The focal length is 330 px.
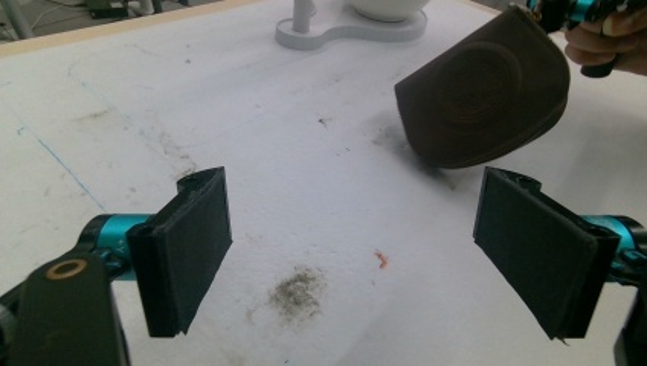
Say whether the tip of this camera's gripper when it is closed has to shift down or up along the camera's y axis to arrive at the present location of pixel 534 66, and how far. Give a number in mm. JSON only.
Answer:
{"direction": "up", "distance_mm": 76}

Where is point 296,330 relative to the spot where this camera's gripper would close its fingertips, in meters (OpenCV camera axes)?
(-0.023, 0.064, 0.043)

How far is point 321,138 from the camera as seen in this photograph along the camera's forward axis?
26.5 cm

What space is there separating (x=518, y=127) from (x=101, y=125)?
0.29m

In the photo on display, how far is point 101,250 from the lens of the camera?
7.3 centimetres

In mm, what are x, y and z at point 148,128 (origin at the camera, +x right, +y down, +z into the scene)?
(-128, -39, 244)

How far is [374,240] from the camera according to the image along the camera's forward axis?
200 millimetres

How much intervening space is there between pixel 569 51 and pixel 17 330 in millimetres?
407

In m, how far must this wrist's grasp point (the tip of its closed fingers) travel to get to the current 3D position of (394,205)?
0.12

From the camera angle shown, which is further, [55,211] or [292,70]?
[292,70]

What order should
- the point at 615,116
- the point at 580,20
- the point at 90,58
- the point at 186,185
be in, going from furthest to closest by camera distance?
the point at 615,116, the point at 90,58, the point at 580,20, the point at 186,185

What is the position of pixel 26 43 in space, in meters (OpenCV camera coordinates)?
(-0.275, -0.129, 0.306)

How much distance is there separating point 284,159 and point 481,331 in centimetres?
16.1

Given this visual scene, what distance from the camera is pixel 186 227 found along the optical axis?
7.4 cm

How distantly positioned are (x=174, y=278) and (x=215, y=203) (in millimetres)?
26

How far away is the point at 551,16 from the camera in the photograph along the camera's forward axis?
28.9 cm

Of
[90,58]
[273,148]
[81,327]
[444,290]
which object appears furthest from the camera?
[90,58]

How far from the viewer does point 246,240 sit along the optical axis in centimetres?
18.7

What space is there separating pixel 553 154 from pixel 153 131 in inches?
13.28

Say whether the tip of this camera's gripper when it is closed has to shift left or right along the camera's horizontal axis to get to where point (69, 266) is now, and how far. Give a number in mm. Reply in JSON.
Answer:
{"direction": "left", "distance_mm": 58}

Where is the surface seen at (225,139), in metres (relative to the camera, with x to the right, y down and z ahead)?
(-0.073, -0.032, 0.247)

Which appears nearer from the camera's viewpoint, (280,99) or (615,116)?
(280,99)

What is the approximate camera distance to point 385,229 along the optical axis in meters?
0.21

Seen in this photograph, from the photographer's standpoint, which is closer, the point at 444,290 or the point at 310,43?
the point at 444,290

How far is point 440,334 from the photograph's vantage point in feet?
0.54

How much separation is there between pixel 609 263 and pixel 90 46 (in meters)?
0.41

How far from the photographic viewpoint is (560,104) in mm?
194
